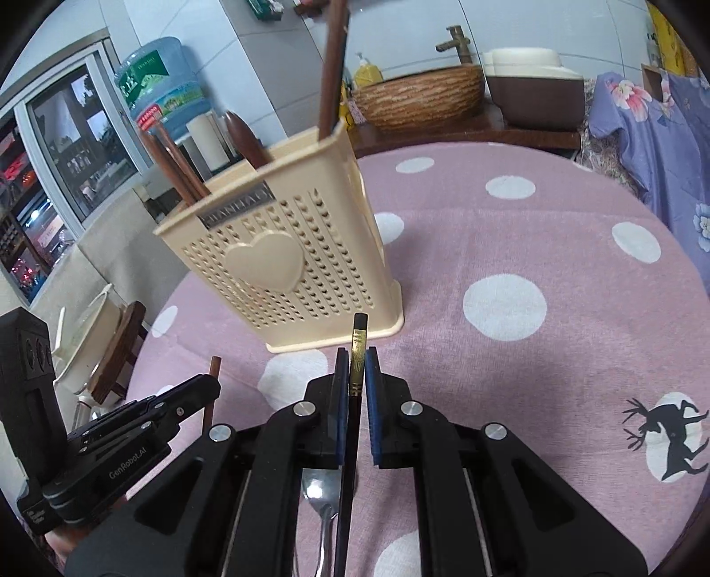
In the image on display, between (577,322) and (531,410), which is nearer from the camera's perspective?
(531,410)

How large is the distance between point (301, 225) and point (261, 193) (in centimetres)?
2.9

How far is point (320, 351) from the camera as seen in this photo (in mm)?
230

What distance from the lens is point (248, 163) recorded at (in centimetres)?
18.2

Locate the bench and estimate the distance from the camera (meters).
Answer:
[510,249], 0.231 meters

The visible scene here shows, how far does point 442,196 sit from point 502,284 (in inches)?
6.85

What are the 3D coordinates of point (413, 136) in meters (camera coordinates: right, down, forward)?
(0.137, -0.356, 0.568)

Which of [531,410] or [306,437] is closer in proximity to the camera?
[306,437]

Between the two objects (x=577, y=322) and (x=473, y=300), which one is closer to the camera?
(x=577, y=322)

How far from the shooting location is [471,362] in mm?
174

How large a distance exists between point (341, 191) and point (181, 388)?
15.3cm

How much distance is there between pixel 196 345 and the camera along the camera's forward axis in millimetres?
302

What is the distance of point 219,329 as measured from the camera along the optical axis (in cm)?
30.5

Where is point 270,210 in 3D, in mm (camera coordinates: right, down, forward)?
(-46, -42, 140)

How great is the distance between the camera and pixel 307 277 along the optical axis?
6.99 inches

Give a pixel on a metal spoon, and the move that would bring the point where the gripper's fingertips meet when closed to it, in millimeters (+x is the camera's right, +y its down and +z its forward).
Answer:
[322,493], offset (-23, 98, 11)

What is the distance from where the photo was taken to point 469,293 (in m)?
0.216

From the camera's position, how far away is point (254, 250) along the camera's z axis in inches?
6.24

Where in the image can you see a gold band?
(355, 382)

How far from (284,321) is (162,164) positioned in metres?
0.173
